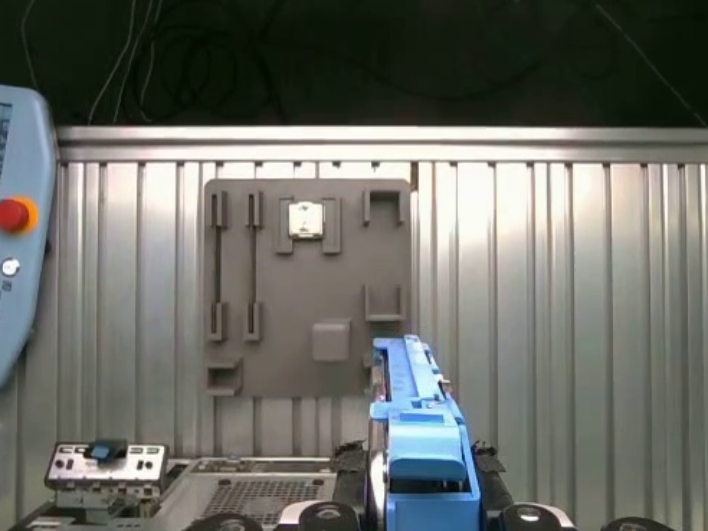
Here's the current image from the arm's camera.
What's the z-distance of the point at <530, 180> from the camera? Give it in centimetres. 57.9 centimetres, roughly.
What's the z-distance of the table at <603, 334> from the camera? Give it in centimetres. 57.5 centimetres, roughly.
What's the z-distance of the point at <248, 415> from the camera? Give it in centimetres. 57.8 centimetres, roughly.
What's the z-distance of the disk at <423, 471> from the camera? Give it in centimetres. 13.1 centimetres, roughly.
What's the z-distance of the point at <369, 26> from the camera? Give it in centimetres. 139.4 centimetres, roughly.
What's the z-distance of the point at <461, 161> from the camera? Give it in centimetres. 58.0 centimetres, roughly.
